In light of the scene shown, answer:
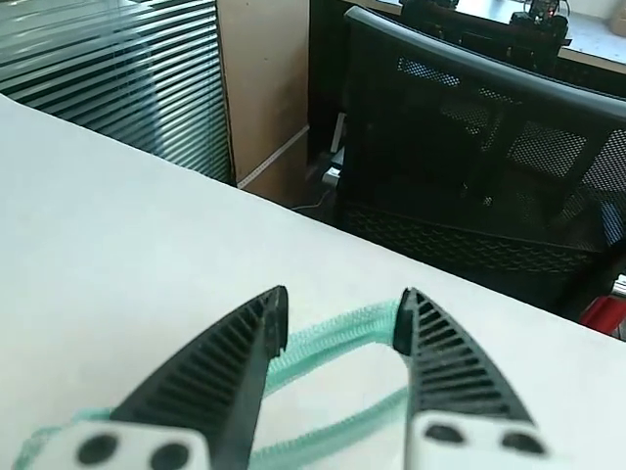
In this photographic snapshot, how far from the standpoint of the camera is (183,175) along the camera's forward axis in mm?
505

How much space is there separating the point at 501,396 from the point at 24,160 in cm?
55.5

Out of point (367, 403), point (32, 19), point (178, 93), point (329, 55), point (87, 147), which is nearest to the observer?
point (367, 403)

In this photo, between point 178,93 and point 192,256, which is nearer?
point 192,256

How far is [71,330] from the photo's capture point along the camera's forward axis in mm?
348

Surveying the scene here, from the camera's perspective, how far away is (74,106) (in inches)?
33.18

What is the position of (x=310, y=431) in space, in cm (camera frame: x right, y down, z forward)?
(-0.9, 14.0, 31.6)

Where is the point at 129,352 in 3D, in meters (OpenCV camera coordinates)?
(-0.149, 0.091, 0.342)

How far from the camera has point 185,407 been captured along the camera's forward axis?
82mm

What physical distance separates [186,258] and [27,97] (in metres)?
0.571

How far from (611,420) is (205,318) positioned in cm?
34.3

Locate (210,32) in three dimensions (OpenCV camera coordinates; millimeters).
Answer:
(-271, -491, 1074)

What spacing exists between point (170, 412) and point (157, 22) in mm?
1033

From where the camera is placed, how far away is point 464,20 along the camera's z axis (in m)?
1.176

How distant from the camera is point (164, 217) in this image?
453 mm

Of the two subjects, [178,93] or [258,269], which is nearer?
[258,269]

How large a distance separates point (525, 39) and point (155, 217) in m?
1.106

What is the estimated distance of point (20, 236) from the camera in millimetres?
409

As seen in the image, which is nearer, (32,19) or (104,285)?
(104,285)

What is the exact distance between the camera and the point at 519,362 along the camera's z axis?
1.259ft

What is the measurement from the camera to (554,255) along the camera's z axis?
2.149ft

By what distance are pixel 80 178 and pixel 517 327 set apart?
47.1 centimetres

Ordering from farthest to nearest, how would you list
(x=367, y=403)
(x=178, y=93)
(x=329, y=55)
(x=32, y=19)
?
(x=329, y=55) → (x=178, y=93) → (x=32, y=19) → (x=367, y=403)
